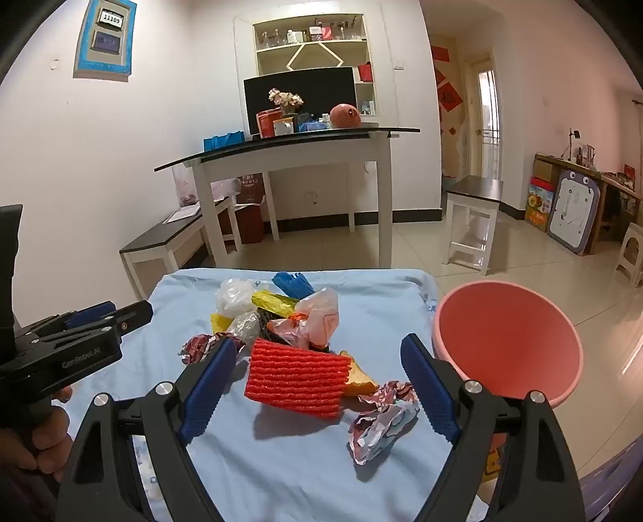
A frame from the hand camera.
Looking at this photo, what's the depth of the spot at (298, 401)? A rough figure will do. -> Around 0.19 m.
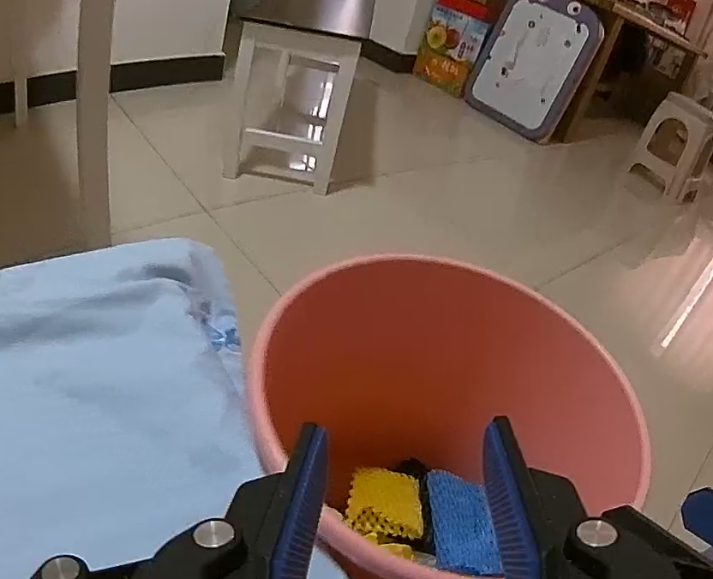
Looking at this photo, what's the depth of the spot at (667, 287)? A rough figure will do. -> Around 1.53 m.
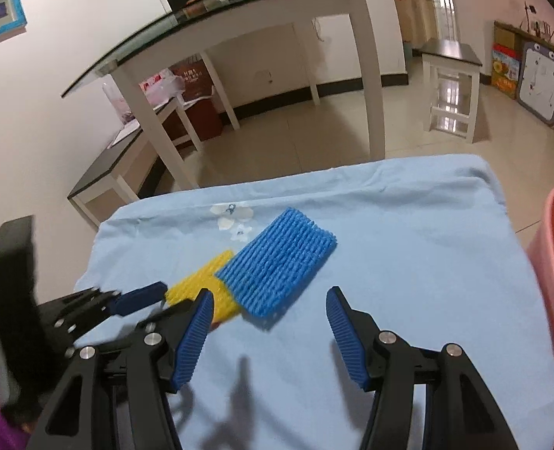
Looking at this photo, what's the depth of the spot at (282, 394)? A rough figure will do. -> Around 0.13 m.
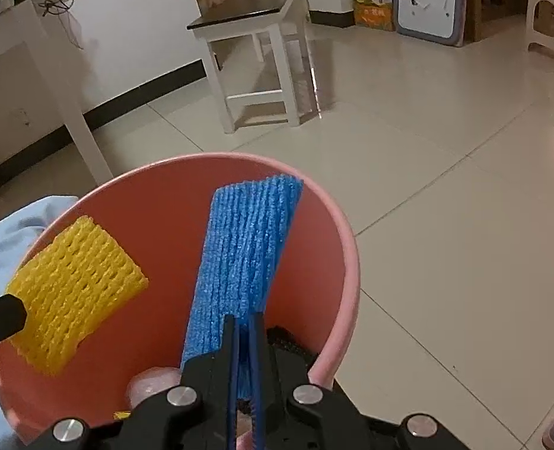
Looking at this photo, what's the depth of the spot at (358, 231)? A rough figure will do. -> Around 0.89 m.
